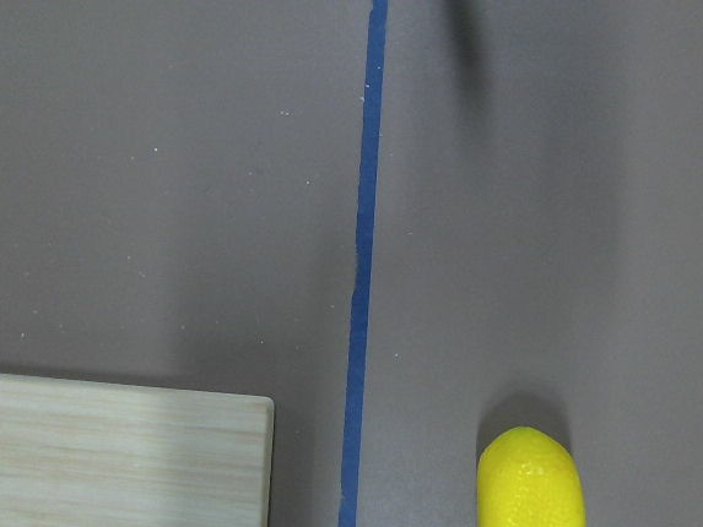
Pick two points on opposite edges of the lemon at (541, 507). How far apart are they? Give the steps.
Actual span ≈ 5.0 cm
Opposite edges: (479, 507), (583, 507)
Span in pixels = 583 - 479 = 104 px
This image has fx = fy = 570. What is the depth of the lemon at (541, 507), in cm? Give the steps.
Distance = focal length * actual span / span in pixels = 570 * 5.0 / 104 = 27.4 cm
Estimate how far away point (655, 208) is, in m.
0.31
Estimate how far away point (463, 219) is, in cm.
31.5
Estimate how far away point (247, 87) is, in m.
0.32
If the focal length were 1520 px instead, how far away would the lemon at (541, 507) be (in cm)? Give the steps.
Distance = focal length * actual span / span in pixels = 1520 * 5.0 / 104 = 73.1 cm
